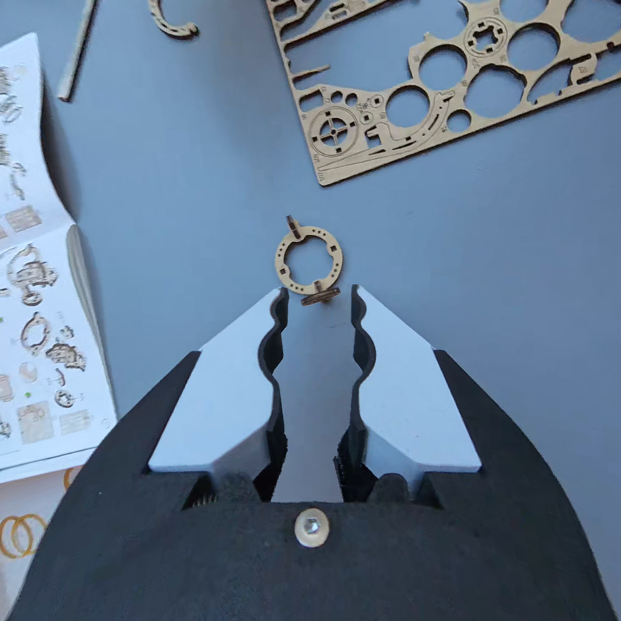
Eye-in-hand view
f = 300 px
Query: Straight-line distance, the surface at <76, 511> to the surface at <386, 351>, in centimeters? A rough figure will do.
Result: 8 cm
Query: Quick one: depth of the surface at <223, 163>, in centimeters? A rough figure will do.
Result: 20 cm
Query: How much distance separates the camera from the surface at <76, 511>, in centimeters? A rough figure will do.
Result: 6 cm
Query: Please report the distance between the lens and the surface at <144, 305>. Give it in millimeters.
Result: 208 mm
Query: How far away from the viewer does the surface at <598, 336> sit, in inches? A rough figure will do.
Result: 6 in
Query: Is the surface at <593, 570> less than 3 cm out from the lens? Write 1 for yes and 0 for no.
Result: 0
